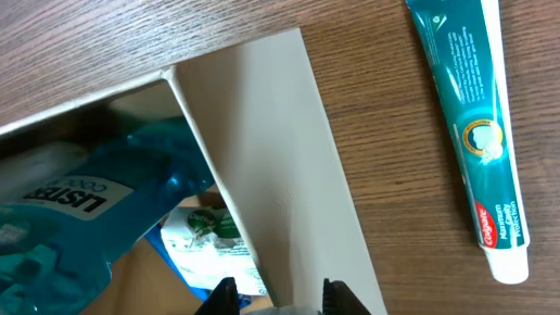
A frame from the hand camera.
How much distance separates the camera from point <91, 129>? Use m. 0.23 m
What distance separates point <353, 229> from the camera? Use m. 0.19 m
Does point <110, 48> appear deeper in the image than point <518, 256>? Yes
Please identify which of point <80, 75> and point <162, 153> is nearest the camera. Point <162, 153>
I want to know how far point <507, 251> is from the camera. Use m. 0.16 m
